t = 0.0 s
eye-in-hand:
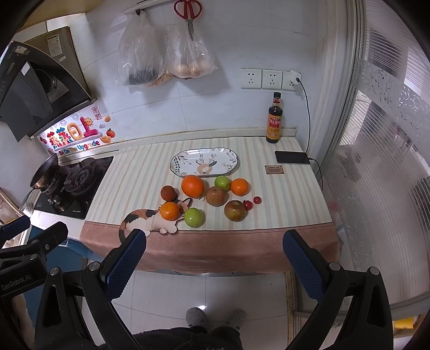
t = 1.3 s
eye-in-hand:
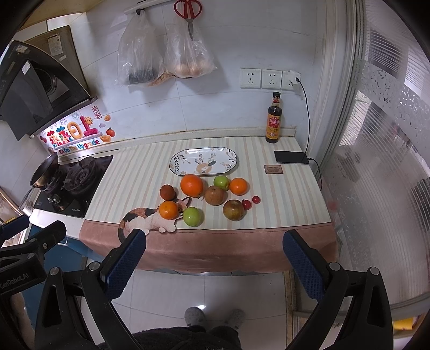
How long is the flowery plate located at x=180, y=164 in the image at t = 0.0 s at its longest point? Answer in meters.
0.283 m

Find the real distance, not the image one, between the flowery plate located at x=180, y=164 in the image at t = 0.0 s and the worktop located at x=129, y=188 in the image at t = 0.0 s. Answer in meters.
0.245 m

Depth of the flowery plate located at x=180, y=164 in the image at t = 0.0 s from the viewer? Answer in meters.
0.691 m

